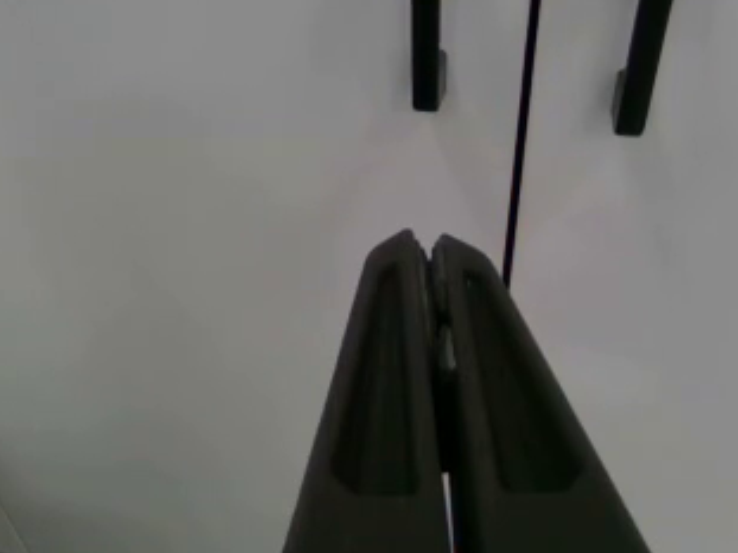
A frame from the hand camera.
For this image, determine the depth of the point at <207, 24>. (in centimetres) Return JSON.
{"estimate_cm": 33.6}
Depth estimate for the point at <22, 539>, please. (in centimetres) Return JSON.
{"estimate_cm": 68.3}
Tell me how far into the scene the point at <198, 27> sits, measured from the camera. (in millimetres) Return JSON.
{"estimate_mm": 338}
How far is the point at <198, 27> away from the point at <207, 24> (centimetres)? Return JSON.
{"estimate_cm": 0.5}
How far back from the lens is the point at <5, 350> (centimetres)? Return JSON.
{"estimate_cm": 51.3}
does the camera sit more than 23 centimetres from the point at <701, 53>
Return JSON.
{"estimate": true}
